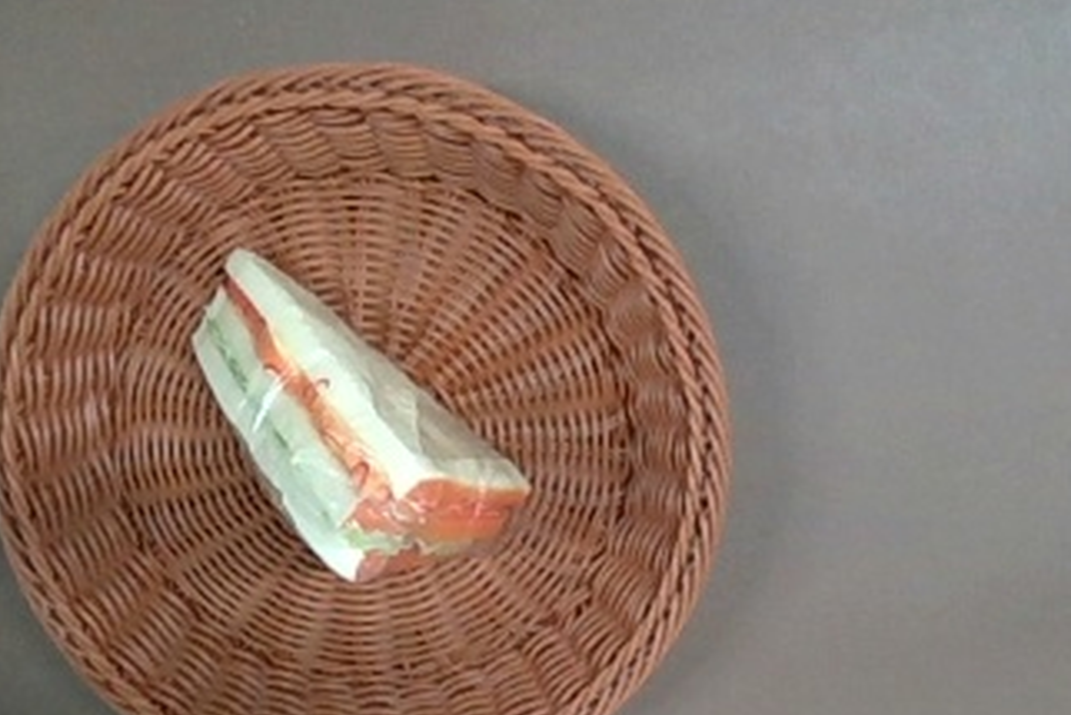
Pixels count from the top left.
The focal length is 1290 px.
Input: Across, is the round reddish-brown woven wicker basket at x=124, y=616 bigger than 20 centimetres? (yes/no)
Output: yes
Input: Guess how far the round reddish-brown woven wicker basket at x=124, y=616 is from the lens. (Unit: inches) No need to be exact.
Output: About 21 inches.
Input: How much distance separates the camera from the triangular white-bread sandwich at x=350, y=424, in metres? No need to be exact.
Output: The triangular white-bread sandwich at x=350, y=424 sits about 0.45 metres away.
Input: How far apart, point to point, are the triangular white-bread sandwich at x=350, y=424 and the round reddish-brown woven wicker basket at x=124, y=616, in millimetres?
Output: Approximately 162 millimetres.
